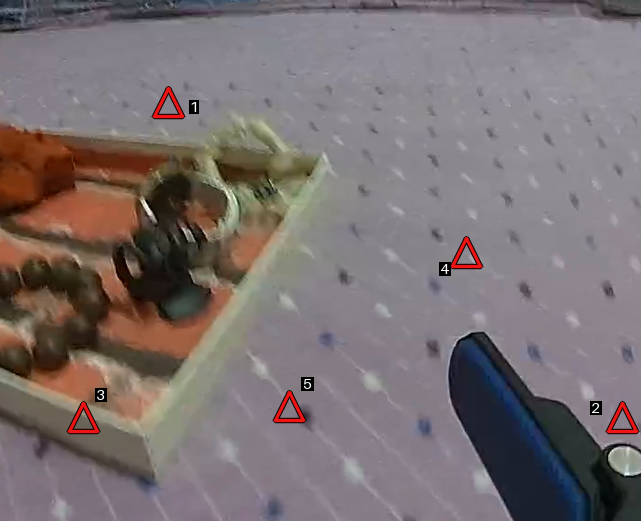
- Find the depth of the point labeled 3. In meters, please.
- 0.203 m
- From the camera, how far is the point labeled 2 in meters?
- 0.230 m
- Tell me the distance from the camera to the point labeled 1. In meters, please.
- 0.569 m
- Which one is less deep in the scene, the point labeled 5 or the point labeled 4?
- the point labeled 5
